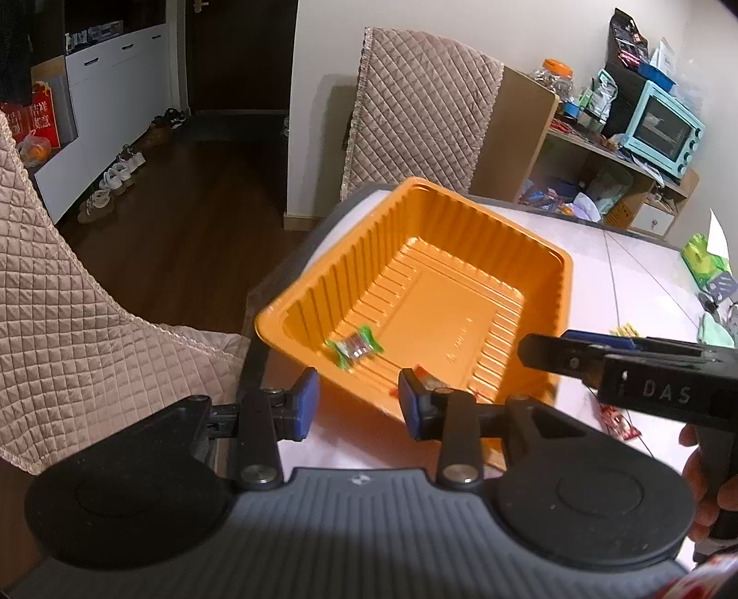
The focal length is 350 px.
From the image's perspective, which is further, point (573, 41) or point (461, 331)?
point (573, 41)

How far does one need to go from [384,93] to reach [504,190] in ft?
1.632

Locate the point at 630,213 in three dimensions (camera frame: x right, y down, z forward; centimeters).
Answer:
(107.5, -31.1, 102.8)

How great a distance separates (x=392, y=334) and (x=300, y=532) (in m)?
0.273

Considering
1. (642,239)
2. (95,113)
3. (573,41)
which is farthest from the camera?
(95,113)

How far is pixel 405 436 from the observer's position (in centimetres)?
25.3

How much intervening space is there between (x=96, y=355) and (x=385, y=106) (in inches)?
39.30

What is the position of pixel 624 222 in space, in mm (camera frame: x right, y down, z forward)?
(1067, -276, 1062)

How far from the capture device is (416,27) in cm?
90.0

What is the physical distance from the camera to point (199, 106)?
2.392 metres

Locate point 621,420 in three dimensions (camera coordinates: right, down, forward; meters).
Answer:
(0.262, 0.130, 0.252)

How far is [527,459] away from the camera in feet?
0.195

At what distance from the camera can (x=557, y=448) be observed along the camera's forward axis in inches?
2.41

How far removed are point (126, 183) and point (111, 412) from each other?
1678 mm

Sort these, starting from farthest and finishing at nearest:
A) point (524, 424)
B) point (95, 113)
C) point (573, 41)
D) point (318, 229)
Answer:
point (95, 113) → point (573, 41) → point (318, 229) → point (524, 424)

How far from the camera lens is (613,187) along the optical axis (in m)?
1.063

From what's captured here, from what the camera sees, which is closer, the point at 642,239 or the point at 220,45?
the point at 642,239

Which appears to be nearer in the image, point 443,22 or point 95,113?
point 443,22

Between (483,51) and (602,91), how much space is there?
19.05 inches

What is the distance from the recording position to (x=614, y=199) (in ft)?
3.514

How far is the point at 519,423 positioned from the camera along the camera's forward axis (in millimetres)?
78

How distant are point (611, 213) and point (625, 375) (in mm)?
1415

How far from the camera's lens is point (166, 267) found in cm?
129.7
